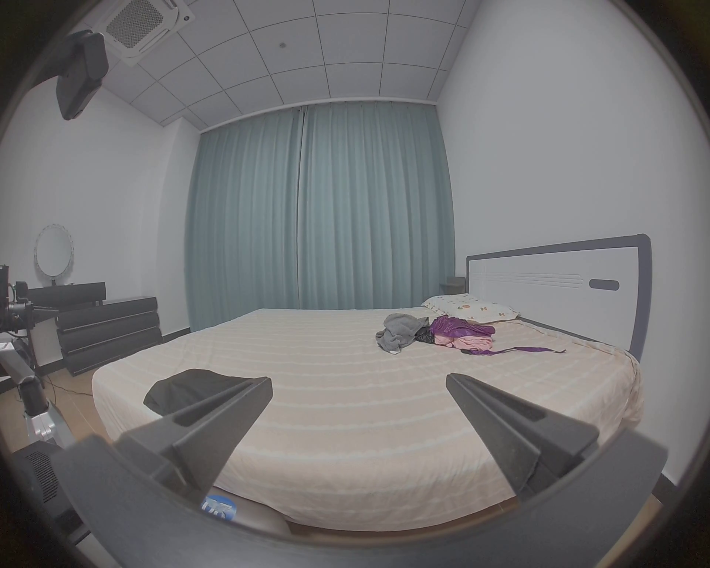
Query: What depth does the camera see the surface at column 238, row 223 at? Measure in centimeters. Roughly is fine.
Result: 197 centimeters
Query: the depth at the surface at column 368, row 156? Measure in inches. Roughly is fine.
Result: 75 inches
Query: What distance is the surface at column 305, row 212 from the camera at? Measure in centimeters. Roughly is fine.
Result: 195 centimeters
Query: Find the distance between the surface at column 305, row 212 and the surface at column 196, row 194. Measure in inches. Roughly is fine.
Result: 65 inches
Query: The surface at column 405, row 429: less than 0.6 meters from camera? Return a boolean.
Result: true
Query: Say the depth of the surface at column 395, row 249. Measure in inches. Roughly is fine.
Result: 77 inches
